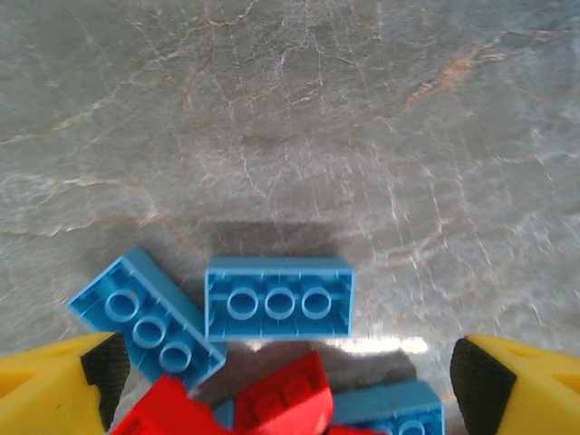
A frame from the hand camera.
Poking the teal-blue lego at (405, 408) so it moves away from the image's vertical centre line: left or right side? Answer in JSON.
=> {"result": "left"}
If the image is revealed gradually from the bottom up, which of the blue brick at (133, 301) or the teal-blue lego at (405, 408) appears first? Answer in JSON.
=> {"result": "the teal-blue lego"}
Horizontally speaking, is the teal-blue lego at (405, 408) between the blue brick at (133, 301) and the left edge of the image? Answer in JSON.
=> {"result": "no"}
In the camera image, with column numbers increasing leftward, does the blue brick at (133, 301) have a smaller or larger column number than the gripper? Answer in JSON.
=> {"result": "larger"}
